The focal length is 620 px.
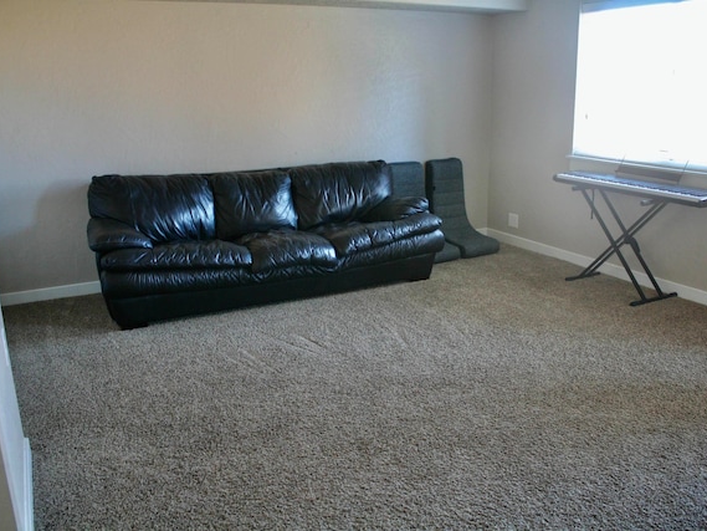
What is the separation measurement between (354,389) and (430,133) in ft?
10.3

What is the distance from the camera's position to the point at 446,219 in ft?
18.0

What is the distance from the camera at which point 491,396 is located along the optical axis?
286cm

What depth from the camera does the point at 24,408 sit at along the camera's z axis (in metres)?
2.87

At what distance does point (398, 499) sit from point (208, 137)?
10.9ft

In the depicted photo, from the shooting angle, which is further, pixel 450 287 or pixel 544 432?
pixel 450 287

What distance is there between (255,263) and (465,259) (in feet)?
6.55

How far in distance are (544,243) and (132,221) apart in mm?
3302

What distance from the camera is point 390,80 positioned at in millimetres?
5178

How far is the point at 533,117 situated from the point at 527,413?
3.20 metres

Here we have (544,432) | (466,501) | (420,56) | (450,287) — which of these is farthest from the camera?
(420,56)

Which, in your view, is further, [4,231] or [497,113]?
[497,113]

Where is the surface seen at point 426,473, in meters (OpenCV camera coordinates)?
(0.27, 0.77, 2.31)

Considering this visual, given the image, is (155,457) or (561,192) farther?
(561,192)

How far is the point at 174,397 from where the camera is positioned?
9.68 feet

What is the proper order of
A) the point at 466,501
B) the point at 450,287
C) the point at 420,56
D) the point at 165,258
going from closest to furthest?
1. the point at 466,501
2. the point at 165,258
3. the point at 450,287
4. the point at 420,56

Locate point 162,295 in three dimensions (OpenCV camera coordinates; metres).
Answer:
(-1.15, 0.18, 3.77)

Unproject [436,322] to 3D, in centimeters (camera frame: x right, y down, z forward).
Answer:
(51, 35, 377)

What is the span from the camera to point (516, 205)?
218 inches

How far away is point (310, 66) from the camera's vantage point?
4.87m

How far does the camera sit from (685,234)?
406 centimetres

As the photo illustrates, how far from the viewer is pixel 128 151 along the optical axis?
176 inches

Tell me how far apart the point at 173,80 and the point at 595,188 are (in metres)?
3.06
